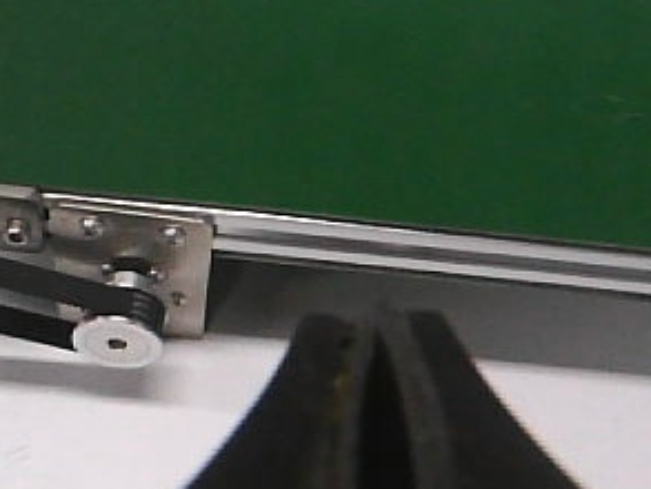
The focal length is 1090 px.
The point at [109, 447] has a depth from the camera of 36 cm.
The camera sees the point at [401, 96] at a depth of 37 cm.
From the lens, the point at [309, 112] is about 36 cm away.
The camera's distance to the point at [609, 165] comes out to 36 cm.
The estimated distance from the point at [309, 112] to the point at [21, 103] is 9 cm.
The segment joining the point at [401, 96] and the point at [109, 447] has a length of 15 cm.
